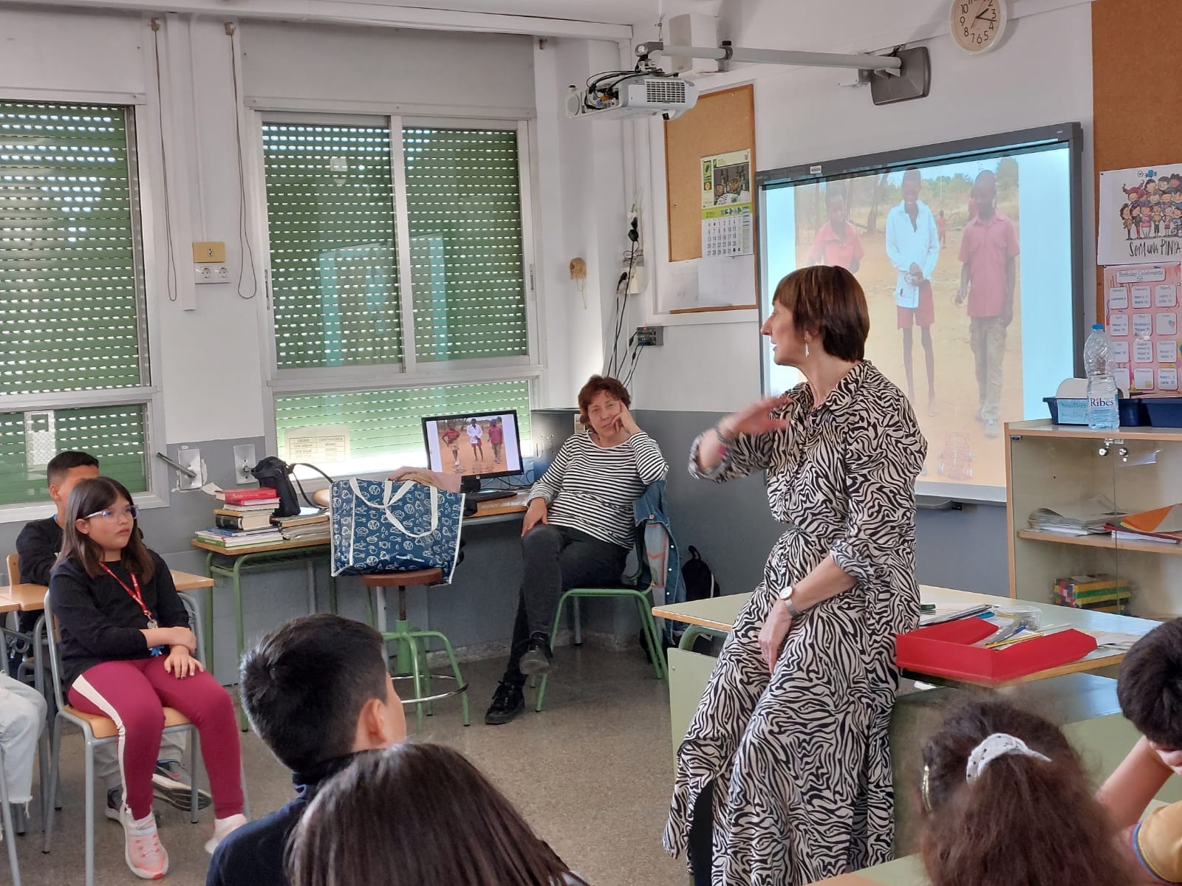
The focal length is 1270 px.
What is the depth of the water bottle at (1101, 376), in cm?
380.7
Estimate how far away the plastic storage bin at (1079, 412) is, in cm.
385.4
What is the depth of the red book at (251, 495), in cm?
505.9
